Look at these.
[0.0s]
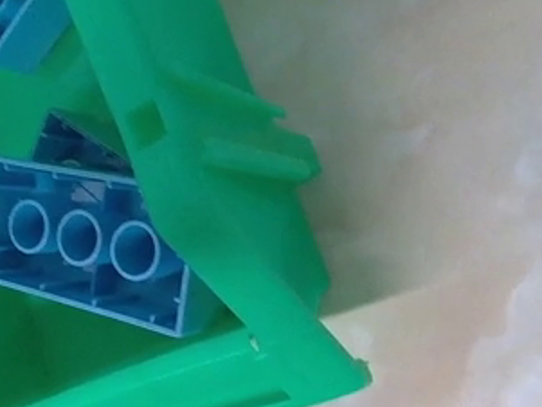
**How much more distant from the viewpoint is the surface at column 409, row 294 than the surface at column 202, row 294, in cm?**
2.7 centimetres

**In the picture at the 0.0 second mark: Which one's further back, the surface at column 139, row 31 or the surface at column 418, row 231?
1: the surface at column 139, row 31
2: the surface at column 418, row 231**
2

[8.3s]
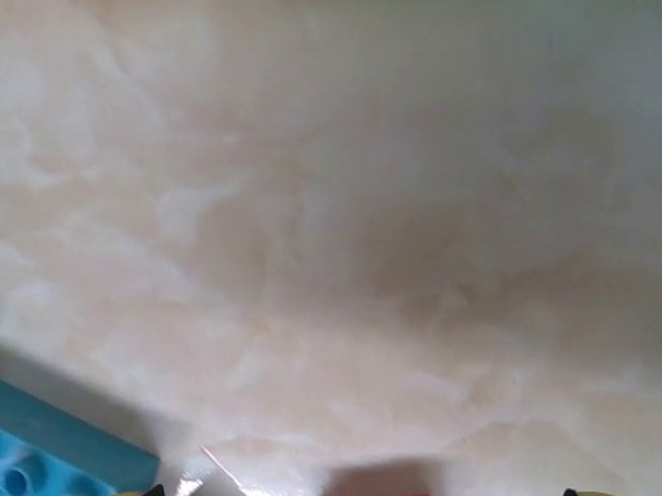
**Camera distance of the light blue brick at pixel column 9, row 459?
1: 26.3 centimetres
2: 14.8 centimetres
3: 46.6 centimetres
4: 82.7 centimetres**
2

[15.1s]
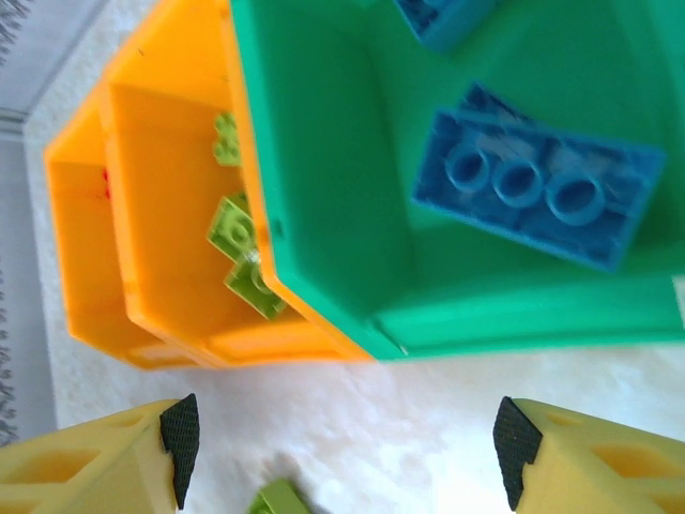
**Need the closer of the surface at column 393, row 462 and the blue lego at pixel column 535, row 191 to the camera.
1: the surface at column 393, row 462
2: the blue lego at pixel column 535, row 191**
2

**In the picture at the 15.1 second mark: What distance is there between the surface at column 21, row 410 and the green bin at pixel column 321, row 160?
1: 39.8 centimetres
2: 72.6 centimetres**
2

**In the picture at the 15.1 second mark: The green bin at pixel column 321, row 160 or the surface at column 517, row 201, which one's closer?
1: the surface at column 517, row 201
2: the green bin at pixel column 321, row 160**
1

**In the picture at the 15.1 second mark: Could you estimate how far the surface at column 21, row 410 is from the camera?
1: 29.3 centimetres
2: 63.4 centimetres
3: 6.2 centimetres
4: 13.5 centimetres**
2

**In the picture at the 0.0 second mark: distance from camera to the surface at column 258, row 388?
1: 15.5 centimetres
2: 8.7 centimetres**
1

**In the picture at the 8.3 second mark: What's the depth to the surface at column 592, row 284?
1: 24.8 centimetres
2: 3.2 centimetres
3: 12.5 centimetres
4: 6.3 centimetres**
3

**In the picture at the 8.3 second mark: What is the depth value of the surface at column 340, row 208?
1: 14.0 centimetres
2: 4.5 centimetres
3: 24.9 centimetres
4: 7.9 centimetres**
1

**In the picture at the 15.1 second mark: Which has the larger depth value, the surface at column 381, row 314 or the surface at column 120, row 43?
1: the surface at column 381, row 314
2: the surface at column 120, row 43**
2

